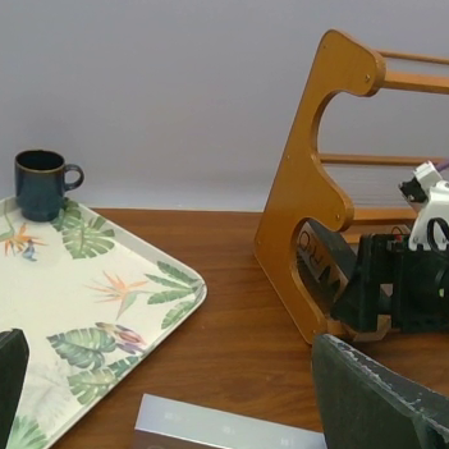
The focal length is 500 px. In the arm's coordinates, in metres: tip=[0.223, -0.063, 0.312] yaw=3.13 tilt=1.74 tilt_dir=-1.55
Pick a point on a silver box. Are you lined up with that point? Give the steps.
Silver box: pixel (228, 443)
Spot straight below the gripper: below the picture
Offset right in the picture ≈ 0.084 m
Offset up in the picture ≈ 0.136 m
Picture right, in the arm's axes = (cos(yaw), sin(yaw)) = (cos(3.13), sin(3.13)) = (-1.000, 0.012)
Picture up, in the arm's axes = (-sin(yaw), cos(yaw)) = (-0.012, -1.000)
Move = offset right × picture right + offset up × picture up = 0.084 × (-1.000, 0.012) + 0.136 × (-0.012, -1.000) = (-0.086, -0.135) m
Goal = tip + move = (0.223, -0.063) + (-0.086, -0.135) = (0.137, -0.198) m
Distance to move = √((-0.086)² + (-0.135)²) = 0.160 m
Lined up (within 0.02 m)? 0.160 ≥ 0.02, so no
